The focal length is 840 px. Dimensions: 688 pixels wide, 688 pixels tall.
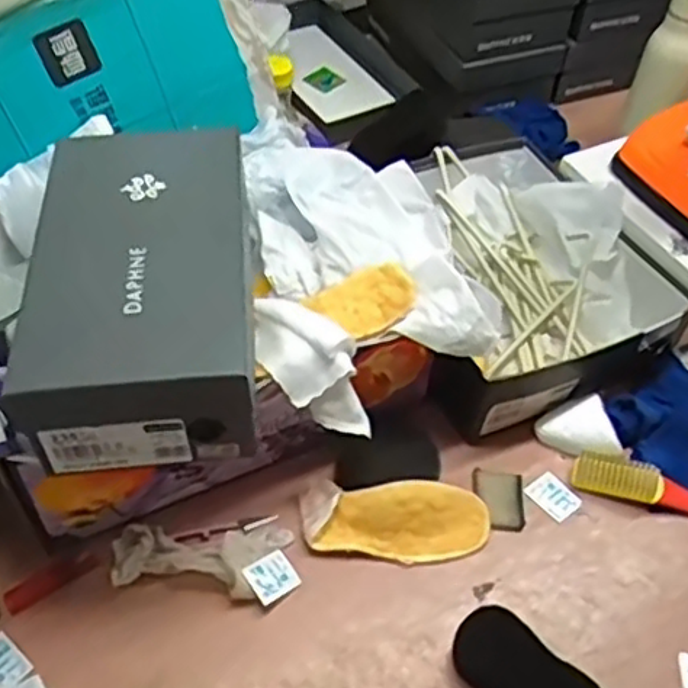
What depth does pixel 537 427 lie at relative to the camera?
82.6 cm

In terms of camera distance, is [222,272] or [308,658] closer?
[222,272]

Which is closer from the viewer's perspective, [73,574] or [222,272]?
[222,272]

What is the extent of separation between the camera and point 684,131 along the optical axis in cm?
86.8

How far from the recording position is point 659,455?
803 mm

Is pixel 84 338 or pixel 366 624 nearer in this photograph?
pixel 84 338

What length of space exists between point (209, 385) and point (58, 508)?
224 millimetres

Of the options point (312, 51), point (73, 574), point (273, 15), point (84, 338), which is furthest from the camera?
point (312, 51)

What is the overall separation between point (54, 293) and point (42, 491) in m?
0.176

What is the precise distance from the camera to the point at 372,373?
76.0 centimetres

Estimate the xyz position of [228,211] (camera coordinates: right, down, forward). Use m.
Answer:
(-0.090, -0.103, 0.664)

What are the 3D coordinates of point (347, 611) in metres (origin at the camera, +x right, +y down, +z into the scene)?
(0.003, 0.227, 0.705)

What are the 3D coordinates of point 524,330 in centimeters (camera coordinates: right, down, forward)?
(19.1, -1.4, 90.0)

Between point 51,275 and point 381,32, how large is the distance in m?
0.798

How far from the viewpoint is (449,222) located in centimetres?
92.7

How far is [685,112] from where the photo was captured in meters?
0.893

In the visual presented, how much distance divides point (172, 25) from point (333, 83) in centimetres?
42.9

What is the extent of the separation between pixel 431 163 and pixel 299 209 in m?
0.265

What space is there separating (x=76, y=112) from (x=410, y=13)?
1.901ft

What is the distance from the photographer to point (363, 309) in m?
0.730

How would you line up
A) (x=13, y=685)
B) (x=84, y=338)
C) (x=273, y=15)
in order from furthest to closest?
(x=273, y=15) → (x=13, y=685) → (x=84, y=338)

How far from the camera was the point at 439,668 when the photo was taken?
0.675 meters

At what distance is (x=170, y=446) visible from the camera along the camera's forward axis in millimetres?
602
